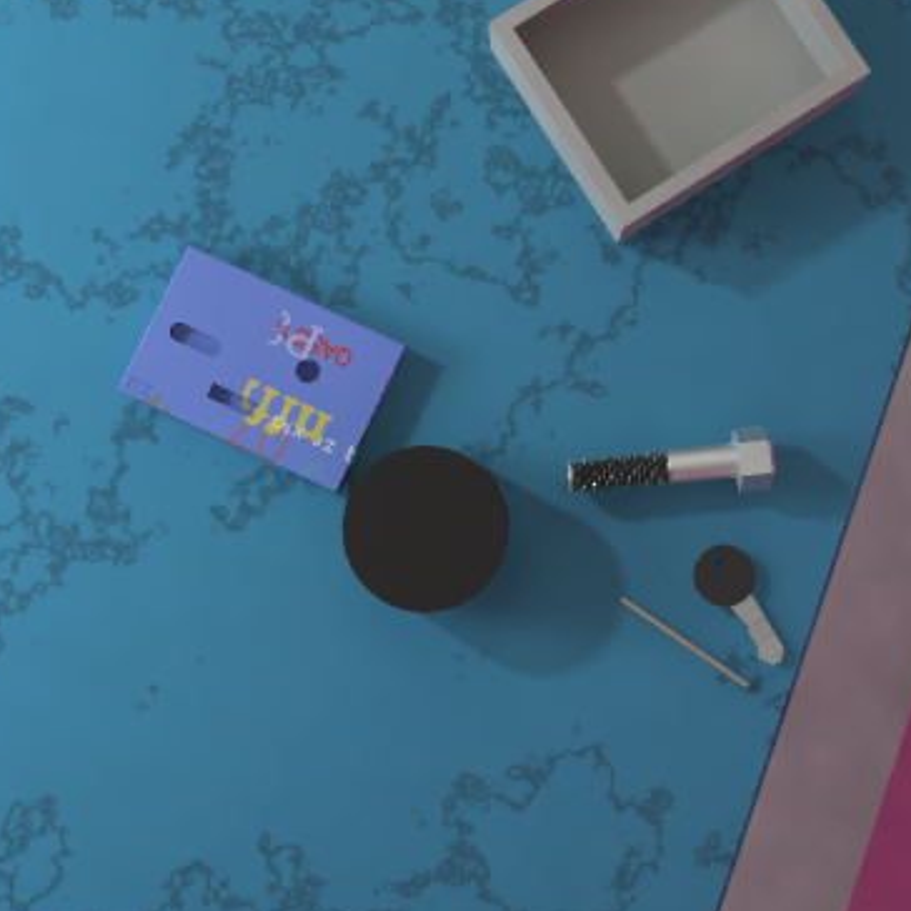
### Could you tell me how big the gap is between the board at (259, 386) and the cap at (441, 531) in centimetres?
0.6 cm

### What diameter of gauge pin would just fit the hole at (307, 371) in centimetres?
0.8 cm

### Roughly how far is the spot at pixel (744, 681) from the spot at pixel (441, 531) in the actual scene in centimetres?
11.5 cm

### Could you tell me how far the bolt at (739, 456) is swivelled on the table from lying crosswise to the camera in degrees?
6°

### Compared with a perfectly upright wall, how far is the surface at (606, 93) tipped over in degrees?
90°

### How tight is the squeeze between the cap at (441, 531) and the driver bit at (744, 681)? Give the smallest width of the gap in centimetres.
4.2 cm

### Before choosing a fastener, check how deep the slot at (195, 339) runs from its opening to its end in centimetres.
0.4 cm

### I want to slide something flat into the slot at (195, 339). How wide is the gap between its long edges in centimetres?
0.6 cm

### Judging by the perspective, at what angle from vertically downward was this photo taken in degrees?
3°

